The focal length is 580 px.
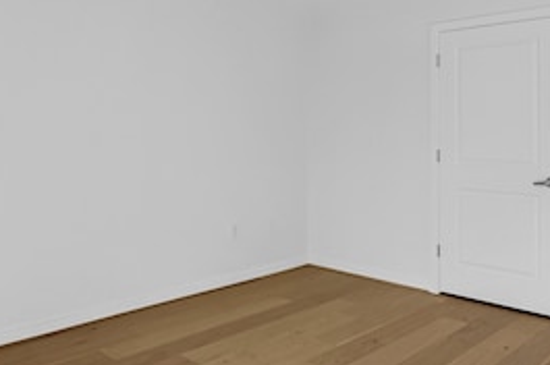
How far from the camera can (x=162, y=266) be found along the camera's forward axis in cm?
426

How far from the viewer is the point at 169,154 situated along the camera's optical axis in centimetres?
424

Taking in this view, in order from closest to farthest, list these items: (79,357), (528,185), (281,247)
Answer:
1. (79,357)
2. (528,185)
3. (281,247)

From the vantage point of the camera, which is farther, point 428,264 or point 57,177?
point 428,264

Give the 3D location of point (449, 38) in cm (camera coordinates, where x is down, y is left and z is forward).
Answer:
(-111, -132, 438)

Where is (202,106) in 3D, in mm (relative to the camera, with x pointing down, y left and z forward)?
(-603, 573, 4458)

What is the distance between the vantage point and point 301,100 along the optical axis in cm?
539

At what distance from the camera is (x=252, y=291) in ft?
15.2

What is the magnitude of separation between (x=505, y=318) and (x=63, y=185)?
119 inches

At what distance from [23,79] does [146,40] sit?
3.10 feet

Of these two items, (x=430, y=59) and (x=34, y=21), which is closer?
(x=34, y=21)

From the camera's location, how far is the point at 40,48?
344 centimetres

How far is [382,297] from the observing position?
450 centimetres

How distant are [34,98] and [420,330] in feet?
9.14

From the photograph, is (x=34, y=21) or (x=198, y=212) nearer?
(x=34, y=21)

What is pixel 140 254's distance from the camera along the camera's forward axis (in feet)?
13.5

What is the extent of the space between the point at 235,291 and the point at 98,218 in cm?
131

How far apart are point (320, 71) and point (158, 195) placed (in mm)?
2006

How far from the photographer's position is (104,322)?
3.84m

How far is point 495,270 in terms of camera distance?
429cm

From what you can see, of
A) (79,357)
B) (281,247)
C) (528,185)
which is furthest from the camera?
(281,247)

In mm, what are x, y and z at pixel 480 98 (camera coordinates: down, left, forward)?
(-631, -1492, 4262)

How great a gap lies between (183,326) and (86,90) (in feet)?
5.41
